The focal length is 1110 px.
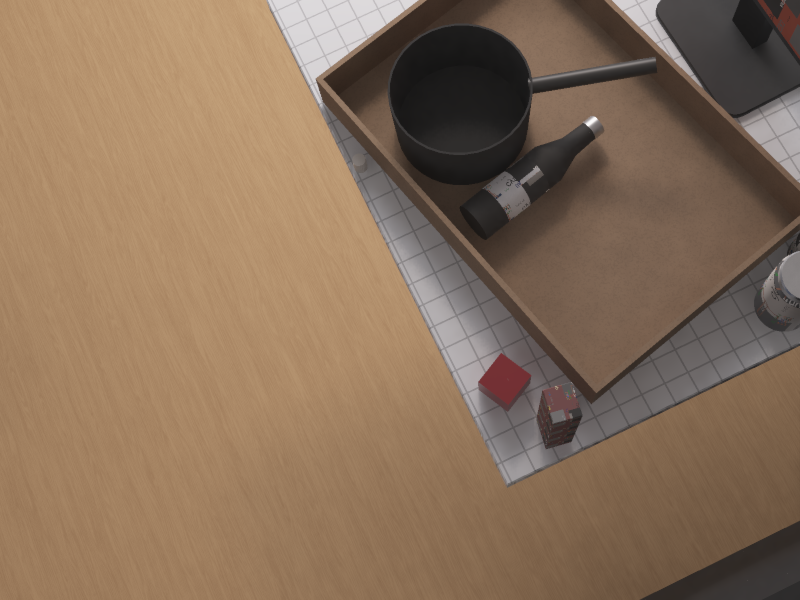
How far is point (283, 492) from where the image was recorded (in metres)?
2.439

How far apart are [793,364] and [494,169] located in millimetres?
1160

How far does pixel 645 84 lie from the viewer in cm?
163.6

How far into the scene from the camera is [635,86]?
5.369 ft

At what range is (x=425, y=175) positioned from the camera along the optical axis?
1.622 metres

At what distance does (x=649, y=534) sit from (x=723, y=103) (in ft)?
3.540

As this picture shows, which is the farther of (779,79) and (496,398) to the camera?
(779,79)

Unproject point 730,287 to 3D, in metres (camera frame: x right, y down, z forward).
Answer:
(0.457, -0.017, 1.537)

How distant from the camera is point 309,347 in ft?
8.294

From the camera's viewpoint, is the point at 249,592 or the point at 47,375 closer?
the point at 249,592

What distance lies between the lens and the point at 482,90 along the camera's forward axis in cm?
165.0

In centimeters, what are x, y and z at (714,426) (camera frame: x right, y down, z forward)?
(68.0, 27.4, 240.6)

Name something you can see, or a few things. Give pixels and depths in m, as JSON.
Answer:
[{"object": "block", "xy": [504, 382], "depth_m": 1.479}, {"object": "pot", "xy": [474, 100], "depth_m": 1.646}]

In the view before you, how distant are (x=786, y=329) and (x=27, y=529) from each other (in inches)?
67.59

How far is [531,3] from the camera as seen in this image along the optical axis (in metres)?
1.689

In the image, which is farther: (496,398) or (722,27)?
(722,27)

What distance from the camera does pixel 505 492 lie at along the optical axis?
2402mm

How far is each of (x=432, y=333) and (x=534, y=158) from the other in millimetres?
283
